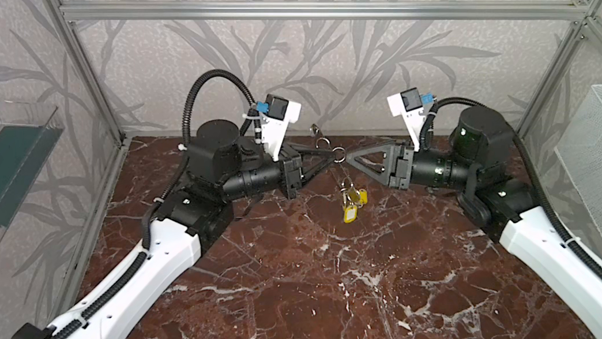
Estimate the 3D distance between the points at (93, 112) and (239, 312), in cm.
68.7
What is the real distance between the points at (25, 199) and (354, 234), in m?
0.68
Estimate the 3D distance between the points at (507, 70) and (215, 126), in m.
0.89
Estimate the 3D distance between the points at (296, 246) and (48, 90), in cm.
67.1
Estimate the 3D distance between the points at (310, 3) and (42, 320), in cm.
92.3
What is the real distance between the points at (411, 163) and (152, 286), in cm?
37.8
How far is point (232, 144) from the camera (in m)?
0.56
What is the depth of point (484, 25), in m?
1.03
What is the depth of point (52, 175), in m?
0.97
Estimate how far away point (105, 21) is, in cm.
100.9
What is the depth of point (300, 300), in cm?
92.2
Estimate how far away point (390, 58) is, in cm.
109.5
